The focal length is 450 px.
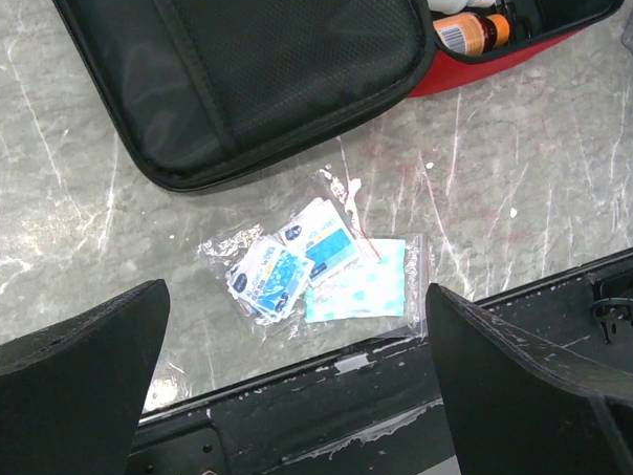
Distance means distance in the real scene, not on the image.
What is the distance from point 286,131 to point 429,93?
0.165m

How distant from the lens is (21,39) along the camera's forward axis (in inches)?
11.68

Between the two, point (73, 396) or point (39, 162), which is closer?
point (73, 396)

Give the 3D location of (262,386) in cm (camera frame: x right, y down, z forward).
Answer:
(-4.2, 11.5, 34.7)

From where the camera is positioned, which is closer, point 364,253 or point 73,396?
point 73,396

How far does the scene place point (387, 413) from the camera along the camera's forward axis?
0.385 m

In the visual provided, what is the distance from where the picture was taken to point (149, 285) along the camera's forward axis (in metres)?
0.135

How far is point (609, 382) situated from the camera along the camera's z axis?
2.77 inches

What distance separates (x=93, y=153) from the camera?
0.311 metres

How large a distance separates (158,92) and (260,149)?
0.077 meters

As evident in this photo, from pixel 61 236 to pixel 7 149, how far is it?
0.213ft

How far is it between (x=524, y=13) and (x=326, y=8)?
0.255 m

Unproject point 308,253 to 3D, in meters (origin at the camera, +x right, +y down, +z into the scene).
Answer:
(-0.006, 0.013, 0.362)

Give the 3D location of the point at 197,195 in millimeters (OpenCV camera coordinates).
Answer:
(-88, -31, 335)

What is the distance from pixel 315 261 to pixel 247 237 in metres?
0.058

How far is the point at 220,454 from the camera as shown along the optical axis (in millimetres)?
327

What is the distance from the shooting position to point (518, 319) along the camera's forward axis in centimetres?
44.4

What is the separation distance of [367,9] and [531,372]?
0.283 meters

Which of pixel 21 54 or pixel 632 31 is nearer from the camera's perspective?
pixel 21 54

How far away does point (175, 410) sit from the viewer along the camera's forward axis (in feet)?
1.061

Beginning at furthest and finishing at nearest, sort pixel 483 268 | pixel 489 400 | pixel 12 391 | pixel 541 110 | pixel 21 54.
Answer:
pixel 541 110 > pixel 483 268 > pixel 21 54 > pixel 489 400 > pixel 12 391

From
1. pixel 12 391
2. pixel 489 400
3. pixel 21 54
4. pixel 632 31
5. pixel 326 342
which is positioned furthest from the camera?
pixel 632 31

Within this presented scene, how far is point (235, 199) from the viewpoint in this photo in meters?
0.346
